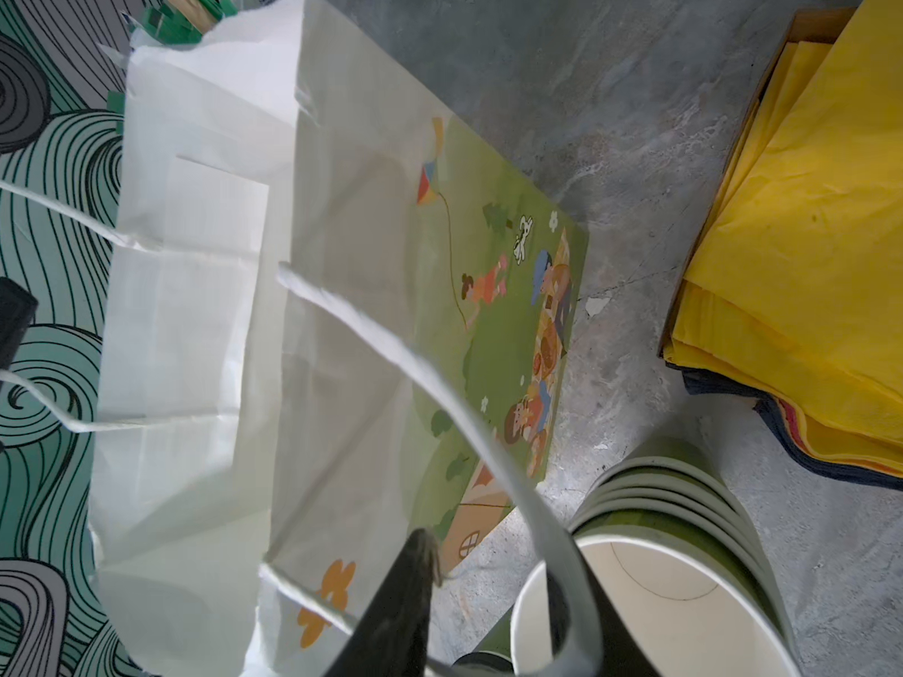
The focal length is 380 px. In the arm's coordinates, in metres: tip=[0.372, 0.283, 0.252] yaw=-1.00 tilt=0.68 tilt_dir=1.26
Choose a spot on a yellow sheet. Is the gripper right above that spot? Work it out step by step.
Yellow sheet: at (869, 233)
Where the gripper would land: (623, 414)
Gap right in the image ≈ 0.139 m
Gap up in the image ≈ 0.111 m
Image right, in the arm's axes = (cos(yaw), sin(yaw)) = (cos(-1.00), sin(-1.00)) = (0.540, -0.841)
Image up, in the arm's axes = (-sin(yaw), cos(yaw)) = (0.841, 0.540)
Move = gap right * image right + gap up * image up = 0.139 * (0.540, -0.841) + 0.111 * (0.841, 0.540) = (0.168, -0.057) m
Goal = tip + move = (0.372, 0.283) + (0.168, -0.057) = (0.540, 0.226) m
Distance to move = sqrt(0.168^2 + (-0.057)^2) = 0.177 m
Lined up (within 0.02 m)? 0.177 >= 0.02, so no
